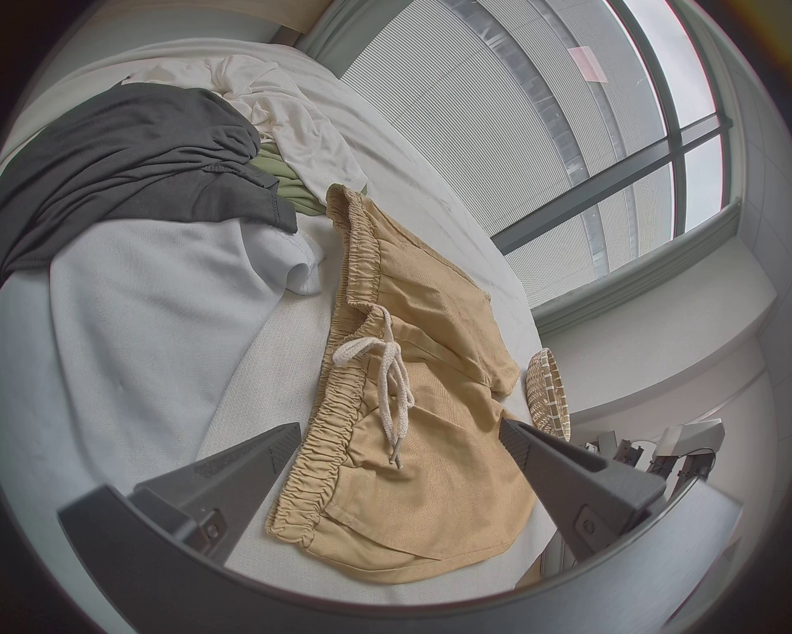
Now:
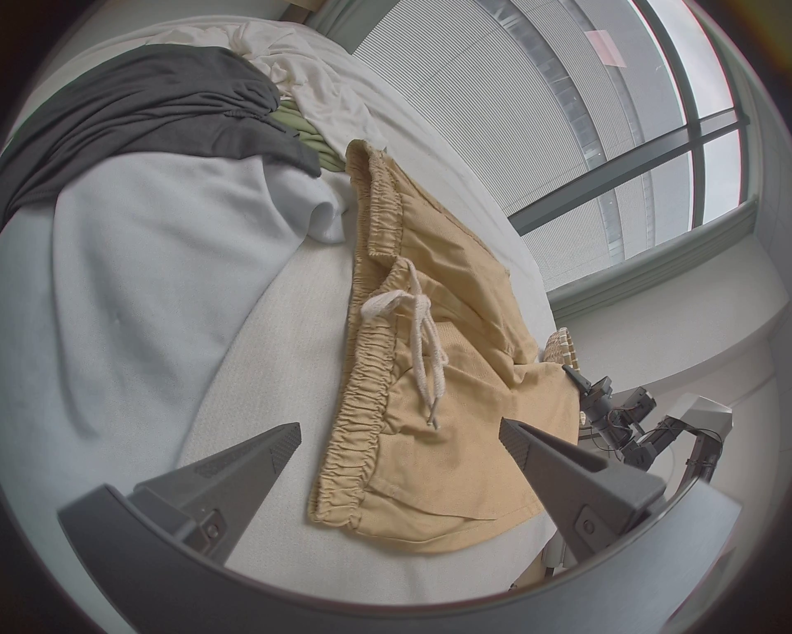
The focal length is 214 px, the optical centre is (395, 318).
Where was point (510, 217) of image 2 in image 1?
[494, 236]
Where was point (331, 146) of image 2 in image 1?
[310, 191]
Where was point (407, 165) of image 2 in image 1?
[388, 199]
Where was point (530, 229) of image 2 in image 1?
[514, 247]
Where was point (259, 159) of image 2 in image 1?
[236, 221]
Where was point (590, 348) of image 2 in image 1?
[575, 362]
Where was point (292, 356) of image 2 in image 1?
[274, 408]
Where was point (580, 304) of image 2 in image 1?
[566, 318]
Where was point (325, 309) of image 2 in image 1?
[303, 361]
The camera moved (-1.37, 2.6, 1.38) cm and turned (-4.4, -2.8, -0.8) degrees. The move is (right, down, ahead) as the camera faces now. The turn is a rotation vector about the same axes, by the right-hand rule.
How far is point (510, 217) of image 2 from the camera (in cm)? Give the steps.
Same point in image 1: (494, 236)
Lens distortion: too large to triangulate
Estimated depth ≈ 126.0 cm
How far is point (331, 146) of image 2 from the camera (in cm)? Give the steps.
Same point in image 1: (310, 191)
Lens distortion: too large to triangulate
Estimated depth ≈ 19.0 cm
